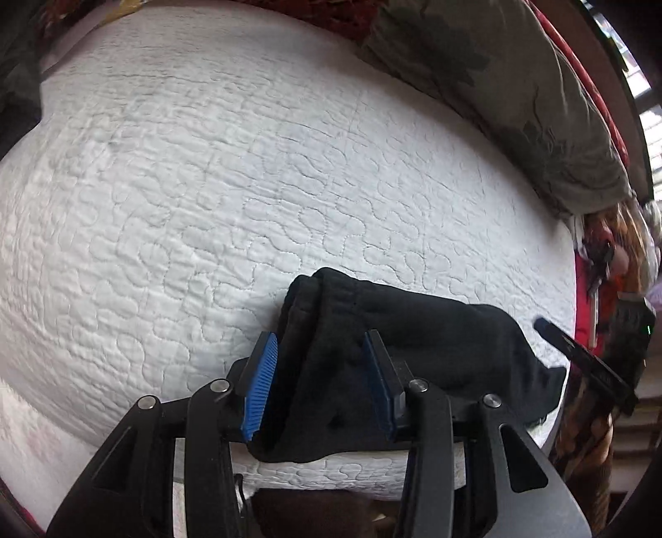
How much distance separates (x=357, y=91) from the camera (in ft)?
0.747

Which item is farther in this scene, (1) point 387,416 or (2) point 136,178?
(2) point 136,178

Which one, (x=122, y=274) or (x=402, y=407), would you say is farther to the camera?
(x=122, y=274)

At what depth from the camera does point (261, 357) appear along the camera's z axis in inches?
3.81

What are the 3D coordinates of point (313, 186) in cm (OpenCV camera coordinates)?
(-0.4, -6.5, 18.6)

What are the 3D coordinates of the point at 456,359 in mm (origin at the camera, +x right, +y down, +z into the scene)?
(108, 69, 171)

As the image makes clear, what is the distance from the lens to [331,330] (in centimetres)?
13.9

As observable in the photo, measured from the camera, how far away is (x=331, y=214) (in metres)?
0.187

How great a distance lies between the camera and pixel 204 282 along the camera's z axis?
14.7cm

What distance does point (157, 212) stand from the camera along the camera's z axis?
0.142 meters

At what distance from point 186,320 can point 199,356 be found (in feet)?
0.078

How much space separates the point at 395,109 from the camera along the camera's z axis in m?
0.243

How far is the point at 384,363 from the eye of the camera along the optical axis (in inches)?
3.58

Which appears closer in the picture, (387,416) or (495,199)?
(387,416)

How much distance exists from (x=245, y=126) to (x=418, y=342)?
0.692 ft

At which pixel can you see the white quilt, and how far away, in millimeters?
(248, 186), 168 millimeters

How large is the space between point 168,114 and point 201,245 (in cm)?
12.4

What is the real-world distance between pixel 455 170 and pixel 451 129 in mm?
82
